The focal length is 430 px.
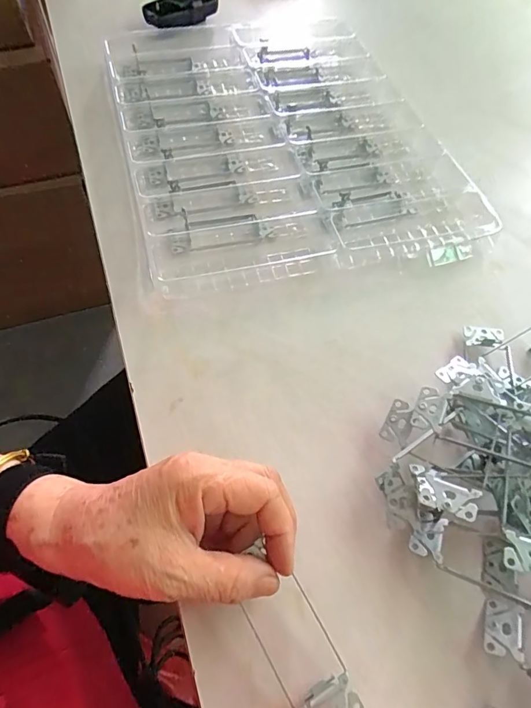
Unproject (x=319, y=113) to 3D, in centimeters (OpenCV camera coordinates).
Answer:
(6.4, -28.7, 50.8)

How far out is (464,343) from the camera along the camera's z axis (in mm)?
366

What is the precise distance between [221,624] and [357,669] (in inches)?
3.30

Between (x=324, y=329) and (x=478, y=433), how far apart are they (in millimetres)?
144

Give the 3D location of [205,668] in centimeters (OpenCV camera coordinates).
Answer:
(-3.6, 18.7, 25.3)

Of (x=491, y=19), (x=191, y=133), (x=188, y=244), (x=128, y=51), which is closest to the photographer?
(x=188, y=244)

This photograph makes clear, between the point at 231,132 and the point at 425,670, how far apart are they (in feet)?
1.71

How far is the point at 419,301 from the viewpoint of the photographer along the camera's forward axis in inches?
15.42

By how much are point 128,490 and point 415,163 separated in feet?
1.45

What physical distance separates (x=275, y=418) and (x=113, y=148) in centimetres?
35.8

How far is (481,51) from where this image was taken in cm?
62.3

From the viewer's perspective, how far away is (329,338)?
366 millimetres

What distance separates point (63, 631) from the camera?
314 mm

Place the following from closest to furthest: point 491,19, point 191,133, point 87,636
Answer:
point 87,636 < point 191,133 < point 491,19

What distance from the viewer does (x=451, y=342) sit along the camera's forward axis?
0.37 metres

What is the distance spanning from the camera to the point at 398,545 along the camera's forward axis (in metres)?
0.28

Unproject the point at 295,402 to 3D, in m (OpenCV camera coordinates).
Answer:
(0.023, 0.039, 0.336)

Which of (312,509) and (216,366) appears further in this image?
(216,366)

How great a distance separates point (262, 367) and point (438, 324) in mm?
166

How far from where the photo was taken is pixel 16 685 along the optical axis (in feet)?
0.85

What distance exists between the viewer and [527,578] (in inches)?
11.21

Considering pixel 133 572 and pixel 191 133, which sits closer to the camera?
pixel 133 572

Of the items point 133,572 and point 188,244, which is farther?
point 188,244
